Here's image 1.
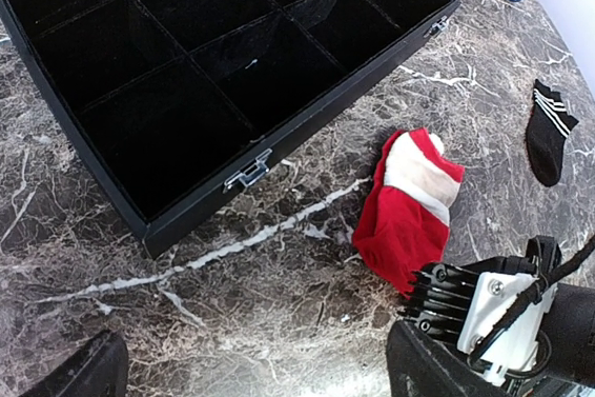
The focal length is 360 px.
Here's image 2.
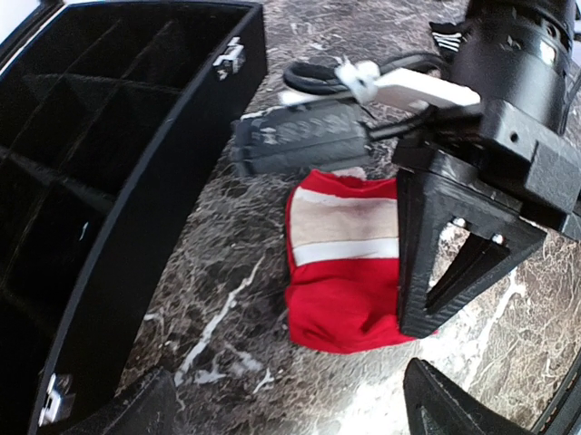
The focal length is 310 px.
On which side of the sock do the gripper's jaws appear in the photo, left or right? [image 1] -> left
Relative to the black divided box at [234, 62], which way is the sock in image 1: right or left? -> right
